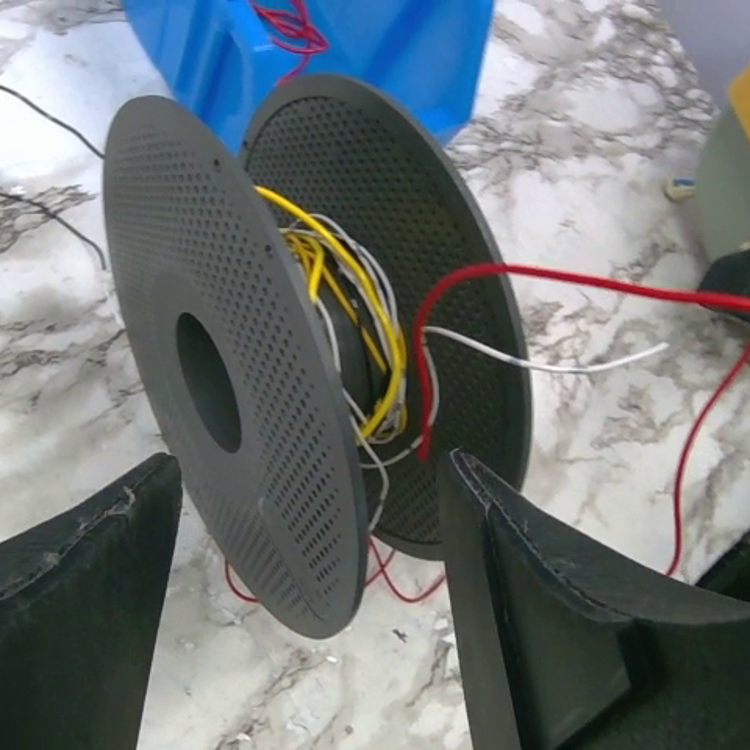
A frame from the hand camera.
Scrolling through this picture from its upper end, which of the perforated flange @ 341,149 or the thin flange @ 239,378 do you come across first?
The perforated flange

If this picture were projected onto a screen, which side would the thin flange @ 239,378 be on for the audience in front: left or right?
Left

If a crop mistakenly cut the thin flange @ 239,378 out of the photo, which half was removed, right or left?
Left

